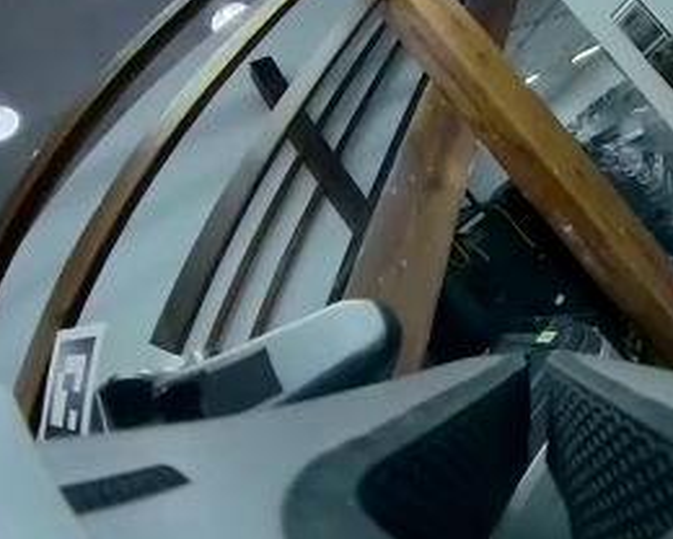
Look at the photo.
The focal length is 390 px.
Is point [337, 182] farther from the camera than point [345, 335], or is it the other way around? Point [337, 182].
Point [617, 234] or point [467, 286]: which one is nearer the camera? Point [617, 234].
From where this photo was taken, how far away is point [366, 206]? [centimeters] Approximately 226 cm.
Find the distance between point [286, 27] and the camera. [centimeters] Approximately 260 cm.
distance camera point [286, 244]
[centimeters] Approximately 233 cm.
